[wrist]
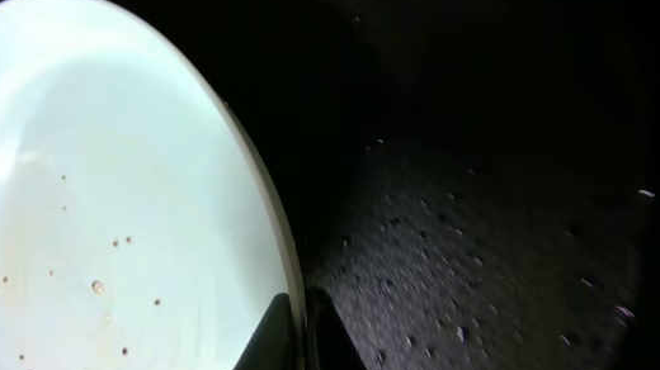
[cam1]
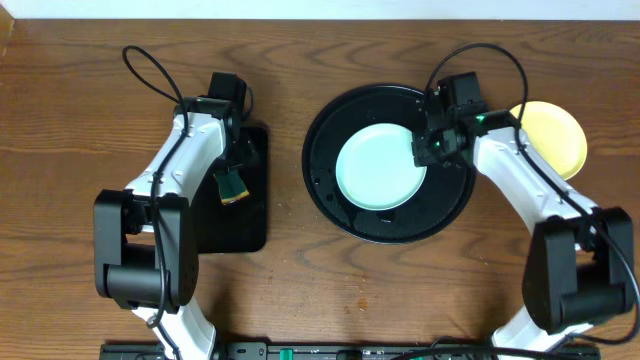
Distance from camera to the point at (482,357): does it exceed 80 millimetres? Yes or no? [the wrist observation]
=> yes
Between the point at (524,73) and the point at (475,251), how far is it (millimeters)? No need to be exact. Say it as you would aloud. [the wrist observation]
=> sixty-one millimetres
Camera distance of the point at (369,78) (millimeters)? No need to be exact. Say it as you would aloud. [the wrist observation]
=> one hundred forty-two millimetres
